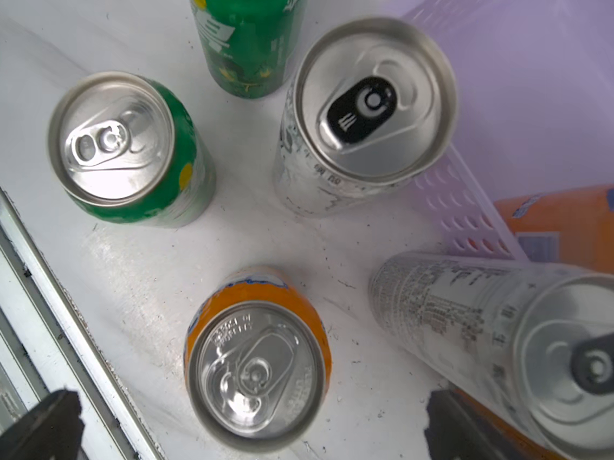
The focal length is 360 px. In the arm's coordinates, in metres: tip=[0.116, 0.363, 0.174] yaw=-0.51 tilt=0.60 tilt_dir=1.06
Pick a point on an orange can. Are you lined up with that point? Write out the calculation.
Orange can: pixel (258, 363)
Where the gripper would land if it went straight down: (255, 360)
Error right in the picture ≈ 0.001 m
Error up in the picture ≈ 0.000 m
Picture right, in the arm's axes = (cos(yaw), sin(yaw)) = (cos(-0.51), sin(-0.51)) = (0.873, -0.488)
Picture up, in the arm's axes = (-sin(yaw), cos(yaw)) = (0.488, 0.873)
Move = error right · picture right + error up · picture up = 0.001 · (0.873, -0.488) + 0.000 · (0.488, 0.873) = (0.001, 0.000) m
New position = tip + move = (0.116, 0.363) + (0.001, 0.000) = (0.117, 0.363) m
Length of the move = √(0.001² + 0.000²) = 0.001 m
Lined up (within 0.02 m)? 0.001 < 0.02, so yes
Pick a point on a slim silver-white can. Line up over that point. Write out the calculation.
Slim silver-white can: pixel (370, 99)
Where the gripper would land if it went straight down: (255, 360)
Error right in the picture ≈ 0.038 m
Error up in the picture ≈ 0.086 m
Picture right, in the arm's axes = (cos(yaw), sin(yaw)) = (cos(-0.51), sin(-0.51)) = (0.873, -0.488)
Picture up, in the arm's axes = (-sin(yaw), cos(yaw)) = (0.488, 0.873)
Move = error right · picture right + error up · picture up = 0.038 · (0.873, -0.488) + 0.086 · (0.488, 0.873) = (0.075, 0.057) m
New position = tip + move = (0.116, 0.363) + (0.075, 0.057) = (0.191, 0.420) m
Length of the move = √(0.075² + 0.057²) = 0.094 m
Already lined up (within 0.02 m)? 0.094 ≥ 0.02, so no
